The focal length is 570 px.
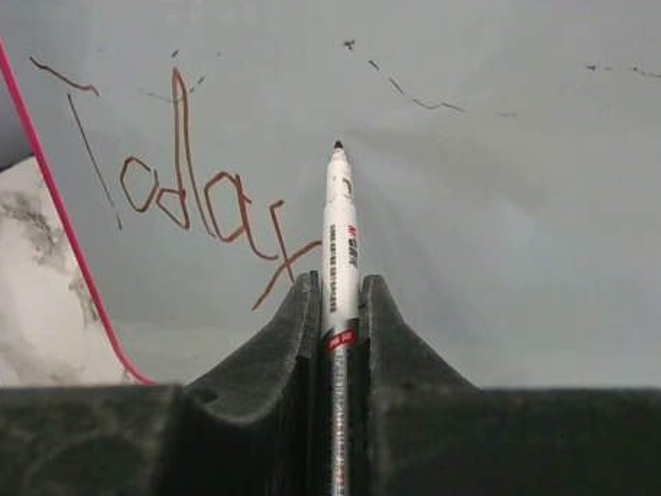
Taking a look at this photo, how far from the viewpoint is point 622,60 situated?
0.136 metres

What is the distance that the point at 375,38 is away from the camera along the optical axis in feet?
0.551

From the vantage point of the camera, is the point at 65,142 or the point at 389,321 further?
the point at 65,142

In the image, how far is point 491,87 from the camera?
15.8 centimetres

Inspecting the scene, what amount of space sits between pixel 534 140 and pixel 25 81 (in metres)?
0.232

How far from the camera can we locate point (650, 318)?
0.175m

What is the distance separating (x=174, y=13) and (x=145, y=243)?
0.430 feet

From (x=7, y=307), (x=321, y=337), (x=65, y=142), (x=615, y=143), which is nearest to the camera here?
(x=321, y=337)

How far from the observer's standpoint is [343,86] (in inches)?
7.20

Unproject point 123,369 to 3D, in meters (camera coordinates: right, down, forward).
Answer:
(-0.149, 0.087, 0.426)

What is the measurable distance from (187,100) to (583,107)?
14.7 cm

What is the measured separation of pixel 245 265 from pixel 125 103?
87mm

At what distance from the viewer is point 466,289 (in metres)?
0.207

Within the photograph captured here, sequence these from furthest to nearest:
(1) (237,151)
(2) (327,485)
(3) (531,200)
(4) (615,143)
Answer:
(1) (237,151)
(3) (531,200)
(4) (615,143)
(2) (327,485)

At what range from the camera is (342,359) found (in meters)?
0.114

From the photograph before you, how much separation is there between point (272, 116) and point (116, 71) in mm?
76

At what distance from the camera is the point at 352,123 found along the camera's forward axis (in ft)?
0.622

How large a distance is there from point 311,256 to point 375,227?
0.126ft

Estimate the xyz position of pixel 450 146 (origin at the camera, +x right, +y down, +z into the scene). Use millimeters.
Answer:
(38, -32, 176)

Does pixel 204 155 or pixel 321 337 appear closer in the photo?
pixel 321 337

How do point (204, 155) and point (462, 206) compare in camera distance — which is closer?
point (462, 206)

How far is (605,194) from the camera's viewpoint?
0.521ft

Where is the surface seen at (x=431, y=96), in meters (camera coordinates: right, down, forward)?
(0.031, -0.046, 0.169)
